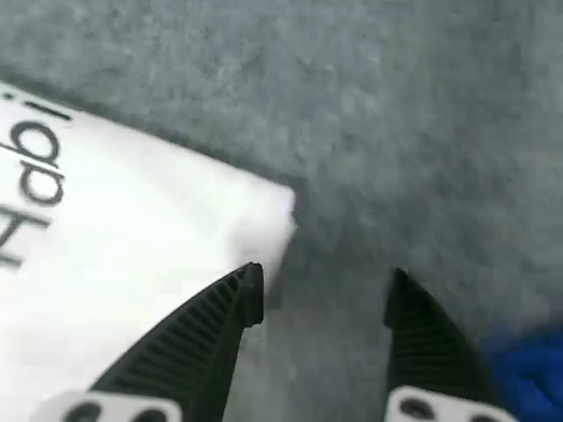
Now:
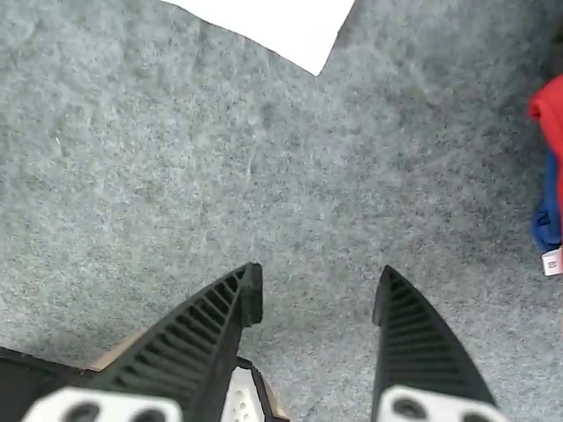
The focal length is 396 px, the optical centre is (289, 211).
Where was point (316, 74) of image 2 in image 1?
out of view
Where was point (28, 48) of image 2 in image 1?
out of view
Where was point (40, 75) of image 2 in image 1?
out of view
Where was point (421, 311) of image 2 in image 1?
on the gripper
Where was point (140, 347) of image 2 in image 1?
on the gripper
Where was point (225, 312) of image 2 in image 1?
on the gripper
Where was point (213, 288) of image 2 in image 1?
on the gripper
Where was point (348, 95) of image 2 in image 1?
out of view
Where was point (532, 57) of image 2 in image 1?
out of view
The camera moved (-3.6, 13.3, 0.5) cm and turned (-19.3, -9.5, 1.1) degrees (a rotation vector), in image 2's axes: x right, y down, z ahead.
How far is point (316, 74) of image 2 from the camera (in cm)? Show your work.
Match in image 1: out of view, so can't triangulate
Depth ≈ 18.0 cm
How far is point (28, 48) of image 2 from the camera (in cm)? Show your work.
Match in image 1: out of view, so can't triangulate
Depth ≈ 17.8 cm
